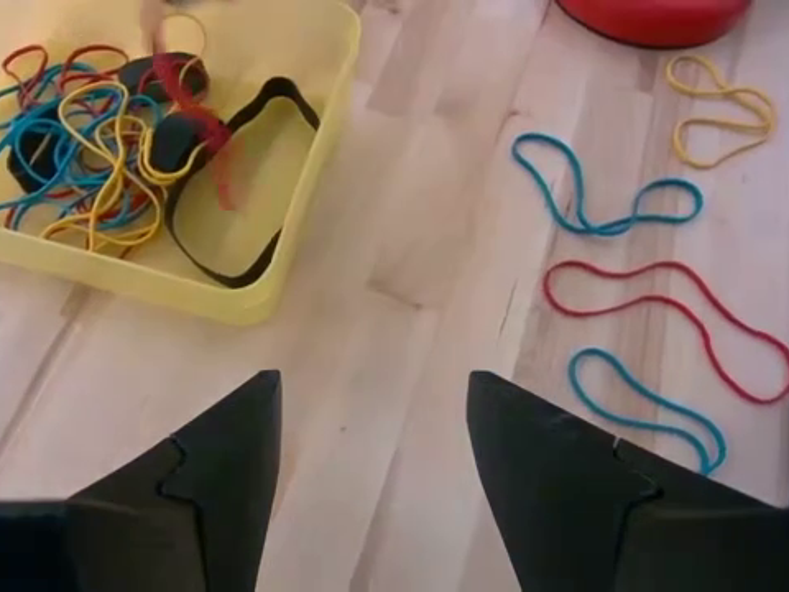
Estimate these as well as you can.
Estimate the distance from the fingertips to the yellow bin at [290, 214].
Looks like 17.8 cm.
